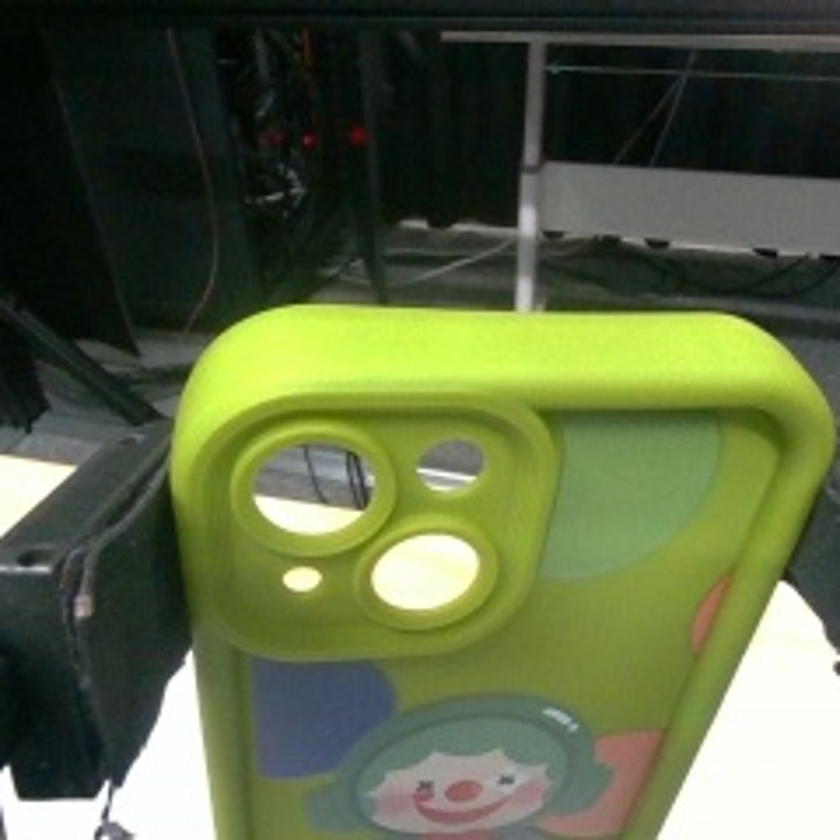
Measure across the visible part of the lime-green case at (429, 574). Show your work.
Physical size ≈ 6.7 cm
Edges: (187, 574), (778, 574)
Size in pixels = 778 − 187 = 591 px
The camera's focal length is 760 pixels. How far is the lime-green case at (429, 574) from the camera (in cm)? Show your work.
Distance from the camera = focal length × physical size ÷ size in pixels = 760 × 6.7 ÷ 591 = 8.6 cm
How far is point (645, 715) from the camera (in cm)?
10.2
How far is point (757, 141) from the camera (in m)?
1.700
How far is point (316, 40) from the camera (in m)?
1.806
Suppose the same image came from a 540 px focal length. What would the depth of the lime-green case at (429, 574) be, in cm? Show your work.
Distance from the camera = focal length × physical size ÷ size in pixels = 540 × 6.7 ÷ 591 = 6.1 cm
